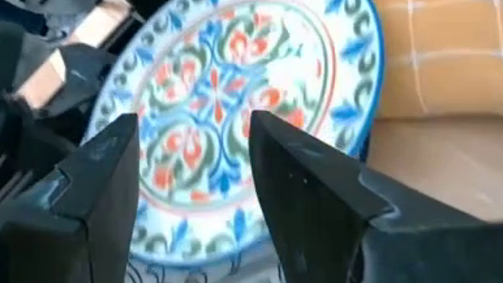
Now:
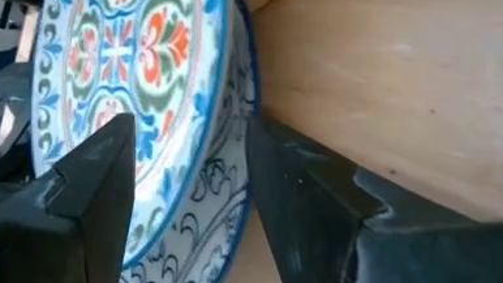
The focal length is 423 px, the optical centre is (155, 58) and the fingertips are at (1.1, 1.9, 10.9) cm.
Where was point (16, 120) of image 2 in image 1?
[62, 90]
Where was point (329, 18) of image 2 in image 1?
[424, 151]
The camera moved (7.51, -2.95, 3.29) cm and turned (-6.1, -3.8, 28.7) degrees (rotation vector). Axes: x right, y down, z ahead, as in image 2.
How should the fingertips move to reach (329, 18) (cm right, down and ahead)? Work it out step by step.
Same point in image 1: (424, 151)
Lens distortion: small
With the camera's turn undone = (424, 151) rotated by (6.1, 3.8, -28.7) degrees = (465, -43)
Parallax in x = 465 - 329 = 136 px
Pixels from centre = 465 - 155 = 310 px
Depth = (focal length · move right - pixels from centre · move ahead) / parallax = (423 · 7.51 - 310 · 3.29) / 136 = (3176.73 - 1019.9) / 136 = 2156.83 / 136 = 15.9 cm
Right of the camera = (x - centre x) · depth / focal length = (329 - 155) · 15.9 / 423 = 6.5 cm
Down from the camera = (y - centre y) · depth / focal length = (18 - 58) · 15.9 / 423 = -1.5 cm
From the fingertips = (right, down, depth) - fingertips = (6.5, -1.5, 15.9) - (1.1, 1.9, 10.9) = (5.4, -3.4, 5.0) cm
Between the fingers? no
